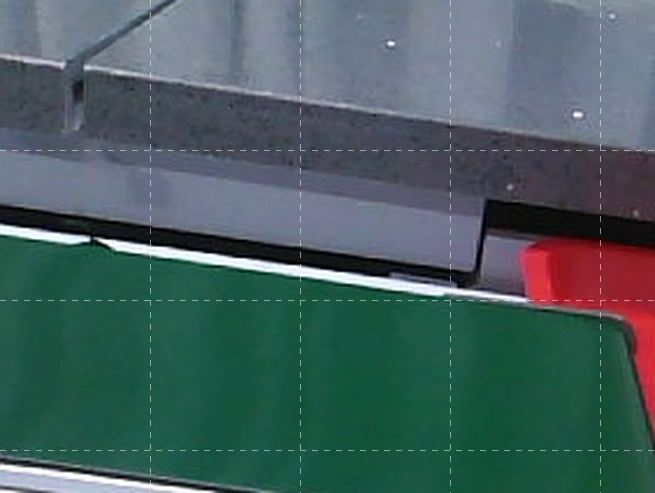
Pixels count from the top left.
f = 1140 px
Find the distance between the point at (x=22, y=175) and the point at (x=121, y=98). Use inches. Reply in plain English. About 3.3 inches, straight-line.
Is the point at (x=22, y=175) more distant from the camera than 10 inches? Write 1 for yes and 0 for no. 1
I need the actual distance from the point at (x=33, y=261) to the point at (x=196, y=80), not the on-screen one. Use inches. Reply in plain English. Roughly 7.6 inches in a straight line.
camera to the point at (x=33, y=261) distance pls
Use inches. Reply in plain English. Looks like 17.7 inches.
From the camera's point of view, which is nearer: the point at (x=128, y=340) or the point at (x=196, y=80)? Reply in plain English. The point at (x=128, y=340) is closest.
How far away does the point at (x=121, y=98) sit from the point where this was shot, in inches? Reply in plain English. Looks like 24.2 inches.
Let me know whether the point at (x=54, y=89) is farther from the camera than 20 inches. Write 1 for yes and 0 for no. 1
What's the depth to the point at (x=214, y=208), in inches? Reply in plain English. The point at (x=214, y=208) sits about 25.4 inches away.
